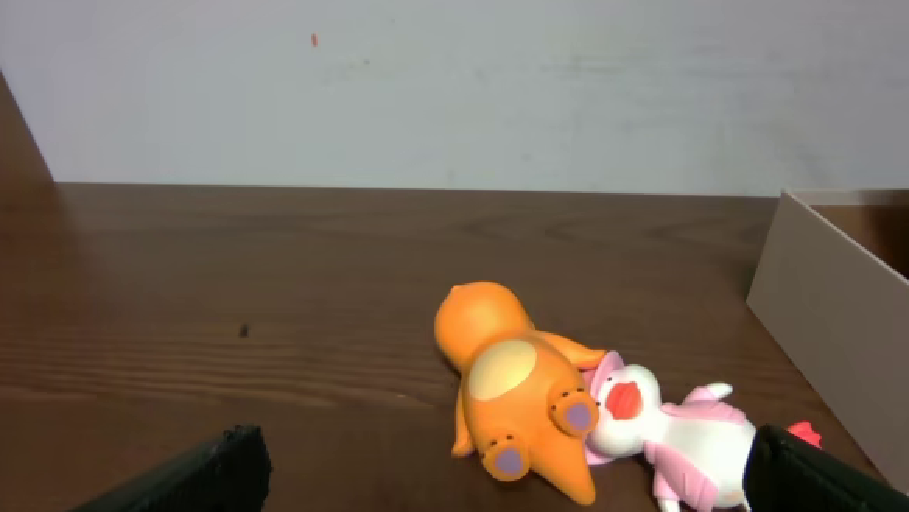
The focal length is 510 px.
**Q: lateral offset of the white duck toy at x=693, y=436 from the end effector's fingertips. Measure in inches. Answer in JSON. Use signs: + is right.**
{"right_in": 4}

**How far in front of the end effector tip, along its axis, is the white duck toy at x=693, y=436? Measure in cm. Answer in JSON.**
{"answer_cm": 12}

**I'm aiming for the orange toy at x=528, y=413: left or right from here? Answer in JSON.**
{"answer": "right"}

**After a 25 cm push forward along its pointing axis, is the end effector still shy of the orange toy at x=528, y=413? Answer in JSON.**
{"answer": false}

